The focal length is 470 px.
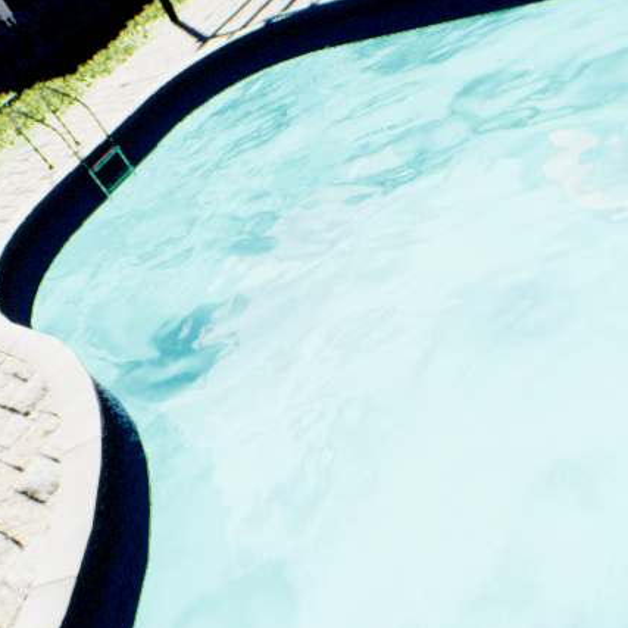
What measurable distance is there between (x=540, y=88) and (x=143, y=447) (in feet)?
26.9

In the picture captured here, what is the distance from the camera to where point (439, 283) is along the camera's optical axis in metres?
6.71

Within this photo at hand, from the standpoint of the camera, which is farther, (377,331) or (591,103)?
(591,103)

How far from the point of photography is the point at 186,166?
9454 millimetres

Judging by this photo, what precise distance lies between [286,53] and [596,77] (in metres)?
5.39

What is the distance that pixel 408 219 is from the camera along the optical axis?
25.9ft

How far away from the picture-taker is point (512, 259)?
6.51 metres

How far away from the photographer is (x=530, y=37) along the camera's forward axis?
7530 millimetres

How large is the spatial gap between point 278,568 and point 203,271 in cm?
572

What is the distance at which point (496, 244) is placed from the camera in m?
6.81

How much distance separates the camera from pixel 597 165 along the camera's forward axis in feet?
22.4

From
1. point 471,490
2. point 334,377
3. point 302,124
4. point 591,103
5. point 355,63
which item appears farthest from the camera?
point 302,124

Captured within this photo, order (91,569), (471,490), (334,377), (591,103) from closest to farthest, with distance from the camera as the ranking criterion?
1. (91,569)
2. (471,490)
3. (334,377)
4. (591,103)

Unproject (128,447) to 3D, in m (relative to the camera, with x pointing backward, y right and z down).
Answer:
(-3.81, -1.51, 1.10)

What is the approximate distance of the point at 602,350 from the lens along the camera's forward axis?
17.0ft

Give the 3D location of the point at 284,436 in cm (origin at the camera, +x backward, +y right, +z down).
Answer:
(-591, -37, 156)

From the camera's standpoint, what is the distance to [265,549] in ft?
16.4

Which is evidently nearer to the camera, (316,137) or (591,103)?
(591,103)

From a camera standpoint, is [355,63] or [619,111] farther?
[355,63]

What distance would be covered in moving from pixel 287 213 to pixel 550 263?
16.2 feet

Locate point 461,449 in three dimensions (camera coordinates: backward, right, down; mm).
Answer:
(-4986, 1596, 1473)

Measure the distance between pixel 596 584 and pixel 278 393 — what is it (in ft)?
13.3

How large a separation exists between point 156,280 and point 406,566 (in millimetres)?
6772
